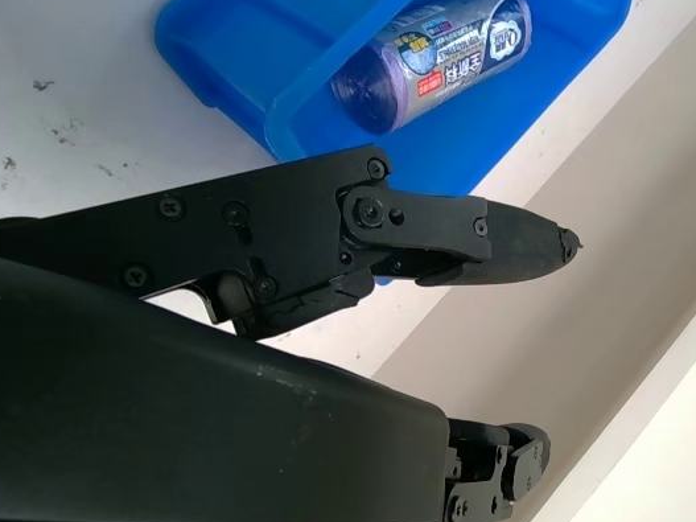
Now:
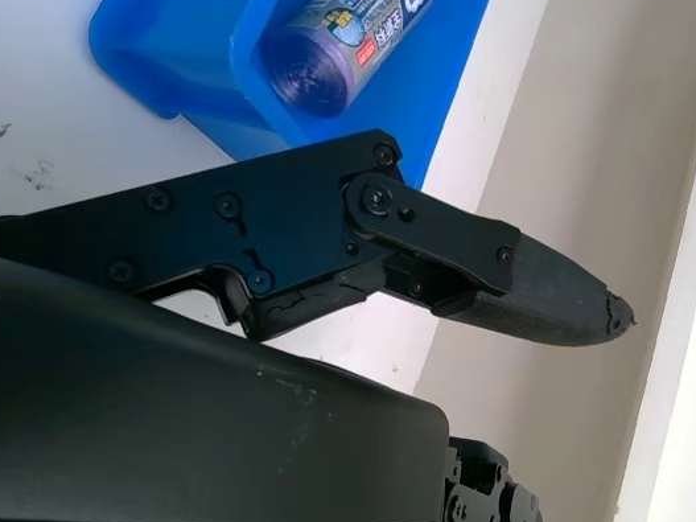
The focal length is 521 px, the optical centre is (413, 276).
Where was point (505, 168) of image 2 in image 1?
[545, 204]
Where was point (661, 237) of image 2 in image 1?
[663, 329]
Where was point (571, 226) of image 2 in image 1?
[584, 284]
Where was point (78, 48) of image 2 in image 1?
[143, 28]
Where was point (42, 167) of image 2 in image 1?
[73, 124]
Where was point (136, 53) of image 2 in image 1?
[195, 50]
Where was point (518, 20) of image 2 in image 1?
[617, 69]
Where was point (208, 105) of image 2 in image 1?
[245, 121]
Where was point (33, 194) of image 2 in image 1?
[55, 146]
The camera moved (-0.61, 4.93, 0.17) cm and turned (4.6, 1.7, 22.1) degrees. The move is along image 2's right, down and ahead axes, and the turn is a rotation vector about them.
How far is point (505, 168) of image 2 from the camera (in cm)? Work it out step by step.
Match in image 1: (545, 204)
Lens distortion: small
With the camera's turn undone = (545, 204) rotated by (-4.6, -1.7, -22.1) degrees = (499, 205)
Shift in y = 205 − 168 = 37 px
Pixels from centre = 205 − 276 = -71 px
Depth = (focal length × move down − pixels from centre × move ahead) ÷ shift = (521 × 4.93 − (-71) × 0.17) ÷ 37 = (2568.53 − (-12.07)) ÷ 37 = 2580.6 ÷ 37 = 69.7 cm
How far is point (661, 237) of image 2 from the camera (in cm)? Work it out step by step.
Match in image 1: (663, 329)
Lens distortion: small
With the camera's turn undone = (663, 329) rotated by (-4.6, -1.7, -22.1) degrees = (655, 275)
Shift in y = 275 − 237 = 38 px
Pixels from centre = 275 − 276 = -1 px
Depth = (focal length × move down − pixels from centre × move ahead) ÷ shift = (521 × 4.93 − (-1) × 0.17) ÷ 38 = (2568.53 − (-0.17)) ÷ 38 = 2568.7 ÷ 38 = 67.6 cm
